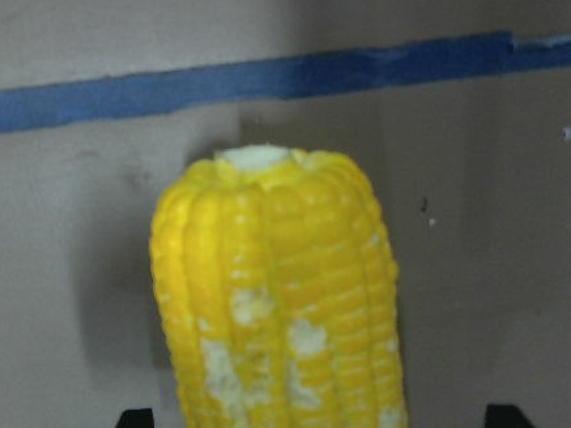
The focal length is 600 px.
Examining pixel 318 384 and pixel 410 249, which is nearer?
pixel 318 384

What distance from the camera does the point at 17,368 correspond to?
0.163m

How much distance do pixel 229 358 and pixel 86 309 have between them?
0.061 meters

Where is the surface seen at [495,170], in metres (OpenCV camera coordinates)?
(0.054, -0.011, 0.157)

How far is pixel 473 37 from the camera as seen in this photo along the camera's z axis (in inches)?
5.76

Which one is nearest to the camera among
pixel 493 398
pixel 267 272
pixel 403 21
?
pixel 267 272

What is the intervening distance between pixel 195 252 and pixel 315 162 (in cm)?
3.2

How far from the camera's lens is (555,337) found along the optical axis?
17.2 centimetres

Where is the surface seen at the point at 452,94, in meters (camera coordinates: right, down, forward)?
(0.041, -0.030, 0.150)

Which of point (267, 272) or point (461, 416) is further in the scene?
point (461, 416)

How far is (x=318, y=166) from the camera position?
125 mm

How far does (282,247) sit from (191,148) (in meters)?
0.049

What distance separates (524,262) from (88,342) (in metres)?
0.120

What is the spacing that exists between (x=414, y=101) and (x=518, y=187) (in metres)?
0.036

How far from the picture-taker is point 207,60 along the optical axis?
5.65 inches

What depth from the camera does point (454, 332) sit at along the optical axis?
6.69 inches

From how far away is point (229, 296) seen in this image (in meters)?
0.112

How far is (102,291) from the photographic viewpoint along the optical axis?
0.521ft

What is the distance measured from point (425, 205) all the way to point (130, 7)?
8.8 cm

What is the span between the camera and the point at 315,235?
0.114 meters

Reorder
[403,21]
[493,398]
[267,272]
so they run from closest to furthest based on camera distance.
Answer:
[267,272]
[403,21]
[493,398]

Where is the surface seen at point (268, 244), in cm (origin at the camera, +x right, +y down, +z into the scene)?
(-0.3, 0.6, 11.2)

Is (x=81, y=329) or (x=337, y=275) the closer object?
(x=337, y=275)
